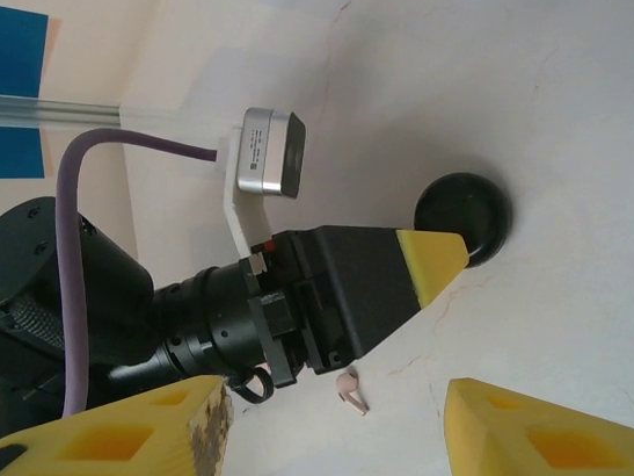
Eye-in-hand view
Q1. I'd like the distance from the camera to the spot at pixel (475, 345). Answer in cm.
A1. Around 24.9 centimeters.

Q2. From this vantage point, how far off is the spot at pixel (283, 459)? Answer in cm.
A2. Approximately 44.3 centimeters.

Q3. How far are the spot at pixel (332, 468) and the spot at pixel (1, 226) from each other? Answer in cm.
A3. My estimate is 30.1 centimeters.

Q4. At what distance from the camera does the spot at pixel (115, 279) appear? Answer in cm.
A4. It's about 20.7 centimeters away.

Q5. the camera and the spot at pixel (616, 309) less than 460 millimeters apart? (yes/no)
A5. yes

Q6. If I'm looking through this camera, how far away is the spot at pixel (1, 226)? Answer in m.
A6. 0.199 meters or so.

